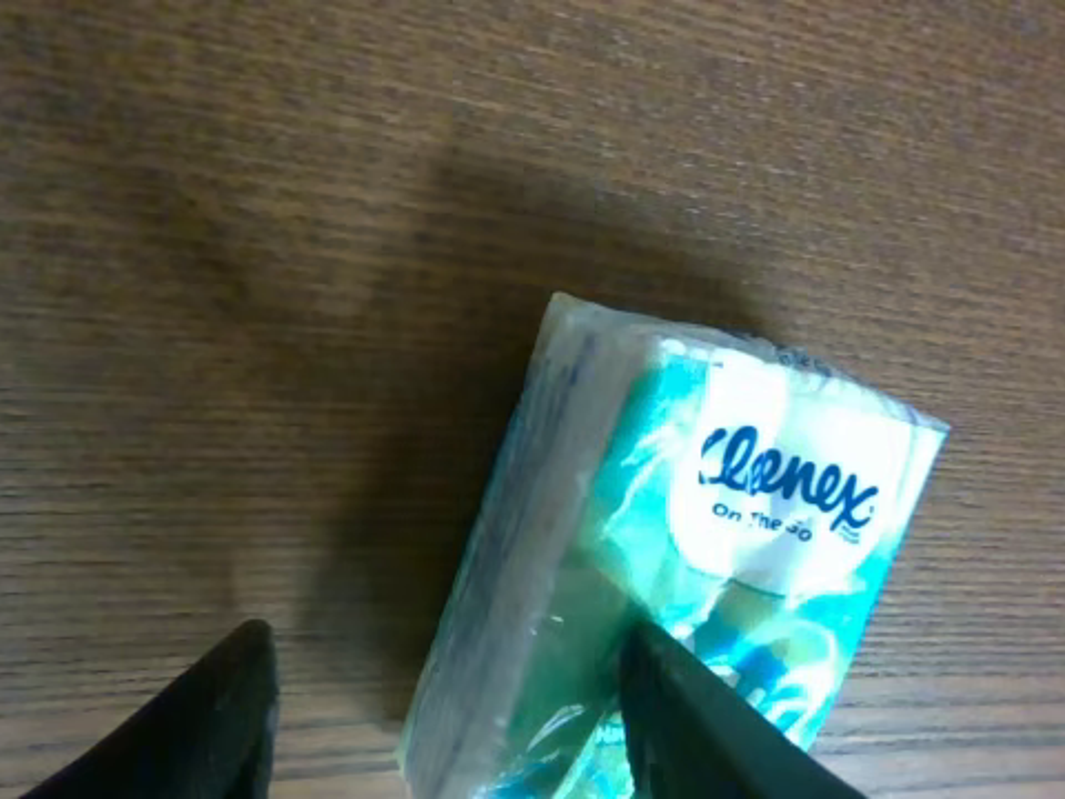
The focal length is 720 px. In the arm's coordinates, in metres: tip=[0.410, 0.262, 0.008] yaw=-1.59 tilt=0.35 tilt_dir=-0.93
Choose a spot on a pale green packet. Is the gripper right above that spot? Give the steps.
Pale green packet: at (706, 487)
Going straight down, the gripper lands at: (444, 661)
Error right in the picture ≈ 0.027 m
Error up in the picture ≈ 0.027 m
Picture right, in the arm's axes = (cos(yaw), sin(yaw)) = (cos(-1.59), sin(-1.59)) = (-0.019, -1.000)
Picture up, in the arm's axes = (-sin(yaw), cos(yaw)) = (1.000, -0.019)
Move = error right × picture right + error up × picture up = 0.027 × (-0.019, -1.000) + 0.027 × (1.000, -0.019) = (0.026, -0.028) m
New position = tip + move = (0.410, 0.262) + (0.026, -0.028) = (0.436, 0.234) m
Length of the move = √(0.026² + (-0.028)²) = 0.038 m
Lined up (within 0.02 m)? 0.038 ≥ 0.02, so no
